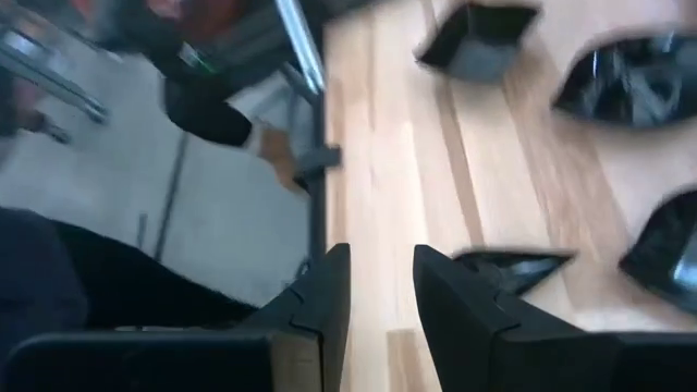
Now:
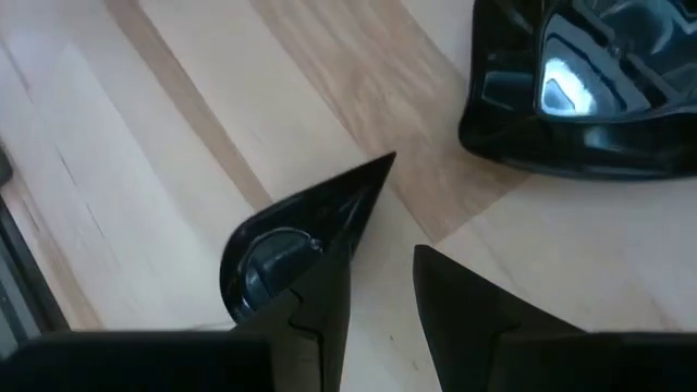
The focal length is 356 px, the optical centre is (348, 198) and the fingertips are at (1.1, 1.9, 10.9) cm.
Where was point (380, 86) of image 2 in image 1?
[578, 221]
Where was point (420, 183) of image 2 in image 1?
[580, 279]
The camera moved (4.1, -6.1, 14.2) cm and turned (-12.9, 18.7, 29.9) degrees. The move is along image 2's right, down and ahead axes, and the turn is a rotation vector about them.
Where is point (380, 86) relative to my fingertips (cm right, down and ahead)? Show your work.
Same point in image 1: (578, 221)
Lens distortion: small, but the point shifts too little to triangulate reliably
Depth ≈ 14.1 cm
Right of the camera = (x - centre x) × depth / focal length = (380 - 348) × 14.1 / 356 = 1.3 cm
Down from the camera = (y - centre y) × depth / focal length = (86 - 198) × 14.1 / 356 = -4.4 cm
From the fingertips = (right, down, depth) - fingertips = (1.3, -4.4, 14.1) - (1.1, 1.9, 10.9) = (0.2, -6.3, 3.2) cm
Between the fingers? no
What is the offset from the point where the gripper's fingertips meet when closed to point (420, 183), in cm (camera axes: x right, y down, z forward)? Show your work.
Same point in image 1: (580, 279)
Lens distortion: small
With the camera's turn undone = (580, 279) rotated by (12.9, -18.7, -29.9) degrees = (433, 113)
Parallax in y = 113 - 183 = -70 px
Pixels from centre = 113 - 198 = -85 px
Depth = (focal length × move down - pixels from centre × move ahead) / parallax = (356 × (-6.1) - (-85) × 14.2) / (-70) = (-2171.6 - (-1207)) / (-70) = -964.6 / (-70) = 13.8 cm
Right of the camera = (x - centre x) × depth / focal length = (420 - 348) × 13.8 / 356 = 2.8 cm
Down from the camera = (y - centre y) × depth / focal length = (183 - 198) × 13.8 / 356 = -0.6 cm
From the fingertips = (right, down, depth) - fingertips = (2.8, -0.6, 13.8) - (1.1, 1.9, 10.9) = (1.7, -2.5, 2.9) cm
Between the fingers? no
